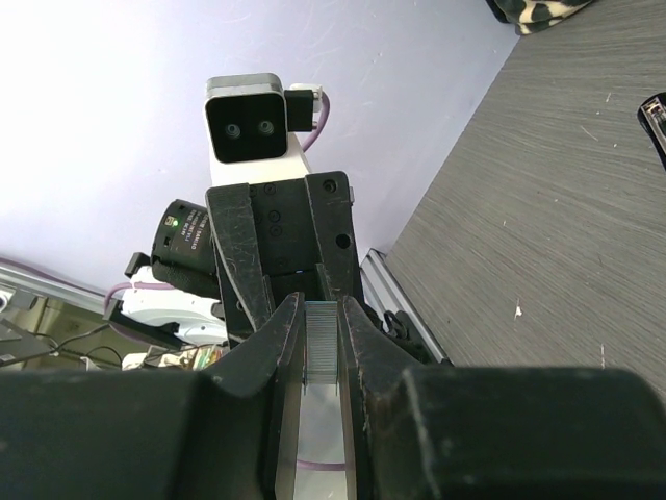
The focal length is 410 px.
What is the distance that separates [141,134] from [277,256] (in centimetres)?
53.6

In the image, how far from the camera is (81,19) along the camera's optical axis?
1.853 ft

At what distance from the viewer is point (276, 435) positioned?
0.207 feet

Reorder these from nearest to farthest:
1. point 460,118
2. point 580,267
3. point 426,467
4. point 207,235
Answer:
1. point 426,467
2. point 207,235
3. point 580,267
4. point 460,118

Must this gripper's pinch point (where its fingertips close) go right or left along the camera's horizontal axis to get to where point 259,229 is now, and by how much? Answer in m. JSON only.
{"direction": "left", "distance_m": 0.033}

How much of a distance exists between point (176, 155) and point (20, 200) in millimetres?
261

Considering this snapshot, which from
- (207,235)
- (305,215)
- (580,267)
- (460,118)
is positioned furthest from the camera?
(460,118)

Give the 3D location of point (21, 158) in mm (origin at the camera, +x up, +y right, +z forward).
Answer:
(148, -473, 625)

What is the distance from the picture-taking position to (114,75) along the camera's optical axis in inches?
23.58

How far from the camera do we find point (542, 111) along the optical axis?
0.512 m

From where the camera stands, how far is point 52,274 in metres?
0.716

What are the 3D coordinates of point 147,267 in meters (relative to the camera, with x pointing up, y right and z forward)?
(-0.015, -0.219, 0.496)

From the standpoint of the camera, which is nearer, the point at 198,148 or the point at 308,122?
the point at 308,122

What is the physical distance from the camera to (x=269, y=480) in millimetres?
69

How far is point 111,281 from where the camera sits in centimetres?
73.8

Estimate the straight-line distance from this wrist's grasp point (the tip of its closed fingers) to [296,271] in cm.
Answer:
6.6

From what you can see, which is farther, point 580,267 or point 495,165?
point 495,165

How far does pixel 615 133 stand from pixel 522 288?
0.177 m

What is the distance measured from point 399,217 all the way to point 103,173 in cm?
51.1

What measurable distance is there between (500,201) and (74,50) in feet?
2.056

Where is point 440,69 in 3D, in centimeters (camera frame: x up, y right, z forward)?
(30.8, 18.8, 67.4)

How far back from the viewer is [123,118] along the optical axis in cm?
62.4

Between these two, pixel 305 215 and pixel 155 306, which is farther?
pixel 155 306

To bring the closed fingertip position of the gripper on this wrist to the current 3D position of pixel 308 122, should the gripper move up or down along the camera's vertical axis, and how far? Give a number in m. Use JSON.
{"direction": "up", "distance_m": 0.093}

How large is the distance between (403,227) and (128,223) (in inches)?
19.32

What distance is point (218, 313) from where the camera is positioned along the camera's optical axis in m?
0.381

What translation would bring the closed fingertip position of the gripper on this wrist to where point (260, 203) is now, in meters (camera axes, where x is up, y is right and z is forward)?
(0.045, -0.033, 0.066)
